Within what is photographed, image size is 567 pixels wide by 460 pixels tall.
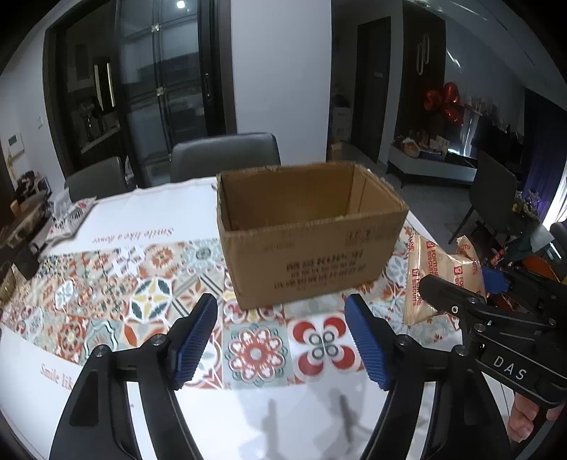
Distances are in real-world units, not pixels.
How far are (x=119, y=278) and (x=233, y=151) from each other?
1.655 ft

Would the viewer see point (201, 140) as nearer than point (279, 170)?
No

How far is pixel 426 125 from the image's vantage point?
1900 mm

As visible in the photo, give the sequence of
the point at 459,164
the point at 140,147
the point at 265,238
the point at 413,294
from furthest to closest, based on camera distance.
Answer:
the point at 459,164, the point at 140,147, the point at 265,238, the point at 413,294

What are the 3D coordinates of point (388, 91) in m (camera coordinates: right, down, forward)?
(1.282, -1.789, 1.920)

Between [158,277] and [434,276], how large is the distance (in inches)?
15.91

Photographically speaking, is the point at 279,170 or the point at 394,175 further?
the point at 394,175

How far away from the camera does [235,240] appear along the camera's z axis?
20.7 cm

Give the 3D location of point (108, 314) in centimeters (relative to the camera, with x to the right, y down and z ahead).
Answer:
(-30.7, 13.1, 28.3)

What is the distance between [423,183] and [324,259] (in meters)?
2.615

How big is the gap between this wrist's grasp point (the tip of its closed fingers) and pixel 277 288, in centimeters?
15.1

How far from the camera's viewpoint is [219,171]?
2.174 ft

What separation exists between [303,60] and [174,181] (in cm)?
103.3

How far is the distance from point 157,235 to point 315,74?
1247 millimetres

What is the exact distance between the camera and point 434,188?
2.147 meters

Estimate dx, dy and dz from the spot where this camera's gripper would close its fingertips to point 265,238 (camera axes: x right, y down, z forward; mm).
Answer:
(-15, -37, 82)

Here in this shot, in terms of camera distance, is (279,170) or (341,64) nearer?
(279,170)

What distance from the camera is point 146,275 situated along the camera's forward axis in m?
0.353

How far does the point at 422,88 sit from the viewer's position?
1.578 m

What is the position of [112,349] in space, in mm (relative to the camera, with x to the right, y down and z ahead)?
(-267, 173, 235)

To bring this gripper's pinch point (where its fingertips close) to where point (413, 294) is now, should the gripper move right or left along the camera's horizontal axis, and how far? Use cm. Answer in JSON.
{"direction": "right", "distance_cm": 9.7}

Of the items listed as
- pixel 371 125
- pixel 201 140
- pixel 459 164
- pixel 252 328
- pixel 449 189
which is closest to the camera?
pixel 252 328

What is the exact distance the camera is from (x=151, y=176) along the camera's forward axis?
1.428m

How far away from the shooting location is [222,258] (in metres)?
0.386

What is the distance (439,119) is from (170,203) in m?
2.778

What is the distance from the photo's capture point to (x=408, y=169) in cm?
191.2

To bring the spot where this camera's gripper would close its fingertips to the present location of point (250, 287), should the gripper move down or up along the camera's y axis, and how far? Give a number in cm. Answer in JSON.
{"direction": "down", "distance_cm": 2.3}
